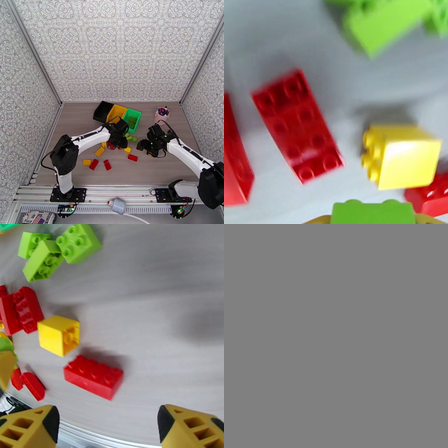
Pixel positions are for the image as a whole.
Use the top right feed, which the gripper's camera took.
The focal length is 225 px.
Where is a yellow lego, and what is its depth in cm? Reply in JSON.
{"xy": [401, 155], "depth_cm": 12.5}
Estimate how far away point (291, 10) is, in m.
0.114
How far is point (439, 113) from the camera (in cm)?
16.3
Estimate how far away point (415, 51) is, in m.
0.143
